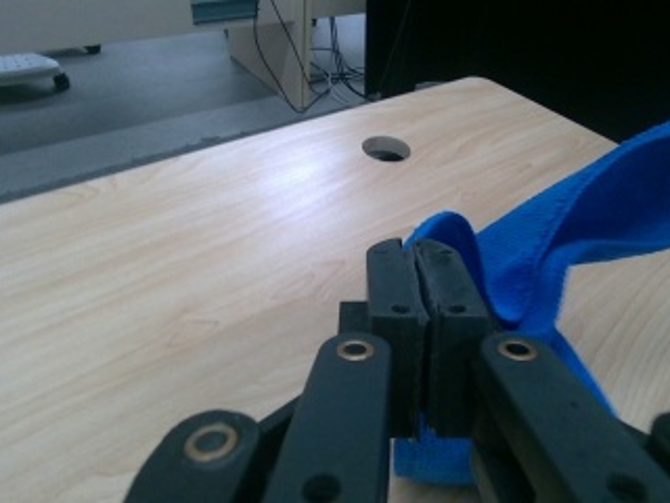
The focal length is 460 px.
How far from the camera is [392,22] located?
1.40 meters

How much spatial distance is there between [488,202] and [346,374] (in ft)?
1.20

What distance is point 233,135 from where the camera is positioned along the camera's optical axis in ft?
5.08

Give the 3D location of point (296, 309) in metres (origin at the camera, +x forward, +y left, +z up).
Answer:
(0.298, 0.025, -0.038)

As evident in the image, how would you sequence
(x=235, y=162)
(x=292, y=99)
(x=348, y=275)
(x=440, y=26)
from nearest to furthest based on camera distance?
1. (x=348, y=275)
2. (x=235, y=162)
3. (x=440, y=26)
4. (x=292, y=99)

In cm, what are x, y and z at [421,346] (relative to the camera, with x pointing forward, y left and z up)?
(7.9, -1.5, -1.7)

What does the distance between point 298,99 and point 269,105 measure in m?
0.11

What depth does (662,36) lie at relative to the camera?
1018mm

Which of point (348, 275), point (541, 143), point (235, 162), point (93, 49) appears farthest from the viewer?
point (93, 49)

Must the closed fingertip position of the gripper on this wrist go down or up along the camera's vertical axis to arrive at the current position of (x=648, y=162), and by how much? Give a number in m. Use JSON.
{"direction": "up", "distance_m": 0.046}

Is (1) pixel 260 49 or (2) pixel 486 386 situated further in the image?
(1) pixel 260 49

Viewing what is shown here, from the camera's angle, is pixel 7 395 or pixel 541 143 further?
pixel 541 143

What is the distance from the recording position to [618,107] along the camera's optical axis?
3.804ft

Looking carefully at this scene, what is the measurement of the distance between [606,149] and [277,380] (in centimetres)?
45.0

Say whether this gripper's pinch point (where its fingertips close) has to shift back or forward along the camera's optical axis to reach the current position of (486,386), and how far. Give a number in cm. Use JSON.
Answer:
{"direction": "back", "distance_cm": 4.6}

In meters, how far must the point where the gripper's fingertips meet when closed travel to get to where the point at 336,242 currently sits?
0.24

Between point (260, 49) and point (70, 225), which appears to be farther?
point (260, 49)

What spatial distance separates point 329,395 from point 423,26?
1585 mm

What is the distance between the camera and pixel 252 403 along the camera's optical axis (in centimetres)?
25.0

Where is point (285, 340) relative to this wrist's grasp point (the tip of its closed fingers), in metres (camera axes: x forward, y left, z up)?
(0.168, 0.046, -0.047)

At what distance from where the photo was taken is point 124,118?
5.120ft

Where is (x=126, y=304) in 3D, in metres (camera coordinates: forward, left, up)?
(0.292, 0.130, -0.034)

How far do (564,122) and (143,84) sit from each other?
164.0 centimetres

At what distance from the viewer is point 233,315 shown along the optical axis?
0.956 feet

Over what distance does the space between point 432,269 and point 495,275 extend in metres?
0.09

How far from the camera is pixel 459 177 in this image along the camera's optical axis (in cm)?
42.6

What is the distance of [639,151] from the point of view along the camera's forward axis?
182 mm
